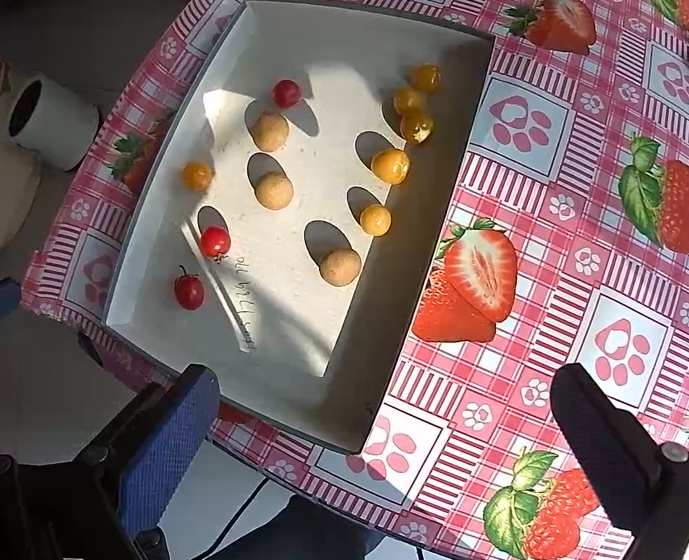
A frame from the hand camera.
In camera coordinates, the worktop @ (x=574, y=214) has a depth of 23.4 cm.
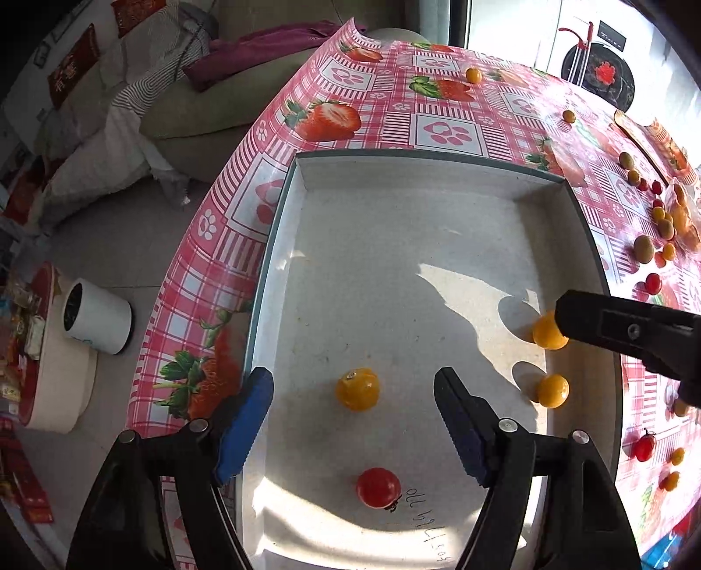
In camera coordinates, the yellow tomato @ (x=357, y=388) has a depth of 12.2 cm.
